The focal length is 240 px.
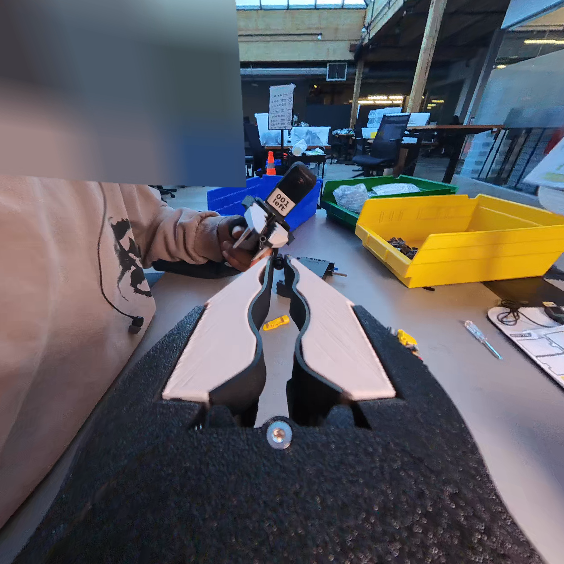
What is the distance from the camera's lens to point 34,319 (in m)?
0.191

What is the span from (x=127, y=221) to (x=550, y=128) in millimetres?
5823

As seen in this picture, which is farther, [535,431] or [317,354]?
[535,431]

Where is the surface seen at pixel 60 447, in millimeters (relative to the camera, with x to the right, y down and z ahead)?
(-183, 137, 195)

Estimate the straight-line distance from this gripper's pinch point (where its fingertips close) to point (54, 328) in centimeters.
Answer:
21.6

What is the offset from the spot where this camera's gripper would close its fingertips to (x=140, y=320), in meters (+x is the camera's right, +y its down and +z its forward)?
(-0.176, 0.062, 0.142)

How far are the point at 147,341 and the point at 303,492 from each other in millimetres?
323

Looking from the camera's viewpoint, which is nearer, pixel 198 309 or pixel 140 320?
pixel 198 309

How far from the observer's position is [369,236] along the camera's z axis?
0.478 meters

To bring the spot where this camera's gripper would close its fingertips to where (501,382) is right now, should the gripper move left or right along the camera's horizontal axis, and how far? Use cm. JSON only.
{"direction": "right", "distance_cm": 23.4}

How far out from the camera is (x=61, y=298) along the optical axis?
22.0cm

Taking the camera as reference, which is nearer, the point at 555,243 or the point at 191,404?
the point at 191,404

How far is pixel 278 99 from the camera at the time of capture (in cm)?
204.5

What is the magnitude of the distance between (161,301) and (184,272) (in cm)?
8.1

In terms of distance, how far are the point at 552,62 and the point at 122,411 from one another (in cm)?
623.8

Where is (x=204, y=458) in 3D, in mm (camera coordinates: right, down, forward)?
(-16, 36, 48)

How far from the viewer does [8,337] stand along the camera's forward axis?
170 mm

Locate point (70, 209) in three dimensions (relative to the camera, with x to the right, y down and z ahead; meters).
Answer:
(-0.219, -0.076, 0.245)

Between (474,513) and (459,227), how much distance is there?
68.1 cm

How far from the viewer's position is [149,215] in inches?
16.33

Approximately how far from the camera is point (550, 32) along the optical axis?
144.83 inches

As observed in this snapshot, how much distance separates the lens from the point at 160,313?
1.162ft

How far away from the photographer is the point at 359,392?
0.211 feet

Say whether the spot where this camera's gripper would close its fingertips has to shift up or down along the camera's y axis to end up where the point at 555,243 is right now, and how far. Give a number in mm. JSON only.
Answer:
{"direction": "up", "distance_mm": 48}

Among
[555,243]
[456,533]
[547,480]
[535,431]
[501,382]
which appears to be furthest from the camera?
[555,243]

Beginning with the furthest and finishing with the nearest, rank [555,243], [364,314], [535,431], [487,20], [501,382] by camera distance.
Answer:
[487,20] → [555,243] → [501,382] → [535,431] → [364,314]

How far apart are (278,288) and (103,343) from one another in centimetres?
23.3
